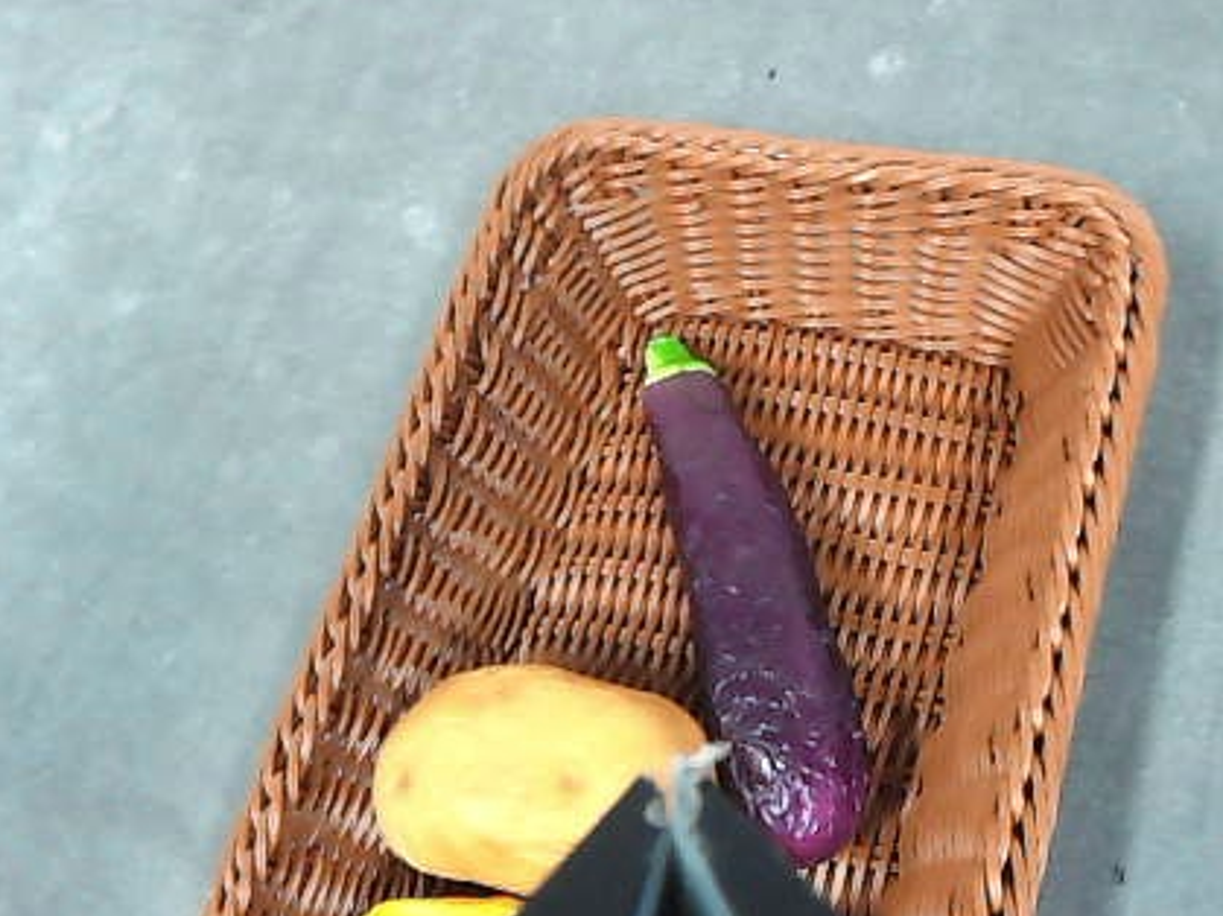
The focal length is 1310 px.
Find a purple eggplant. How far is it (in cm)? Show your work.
Location: (777, 692)
Edges: (693, 612), (816, 576)
Apparent span = sqrt((816 - 693)^2 + (612 - 576)^2) = 128 px
True span ≈ 3.4 cm
Distance from the camera = focal length * true span / apparent span = 1310 * 3.4 / 128 = 34.8 cm
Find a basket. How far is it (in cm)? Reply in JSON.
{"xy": [929, 328], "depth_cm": 39.9}
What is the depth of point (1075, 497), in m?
0.33
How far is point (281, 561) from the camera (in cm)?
43.3
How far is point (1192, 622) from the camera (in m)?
0.37
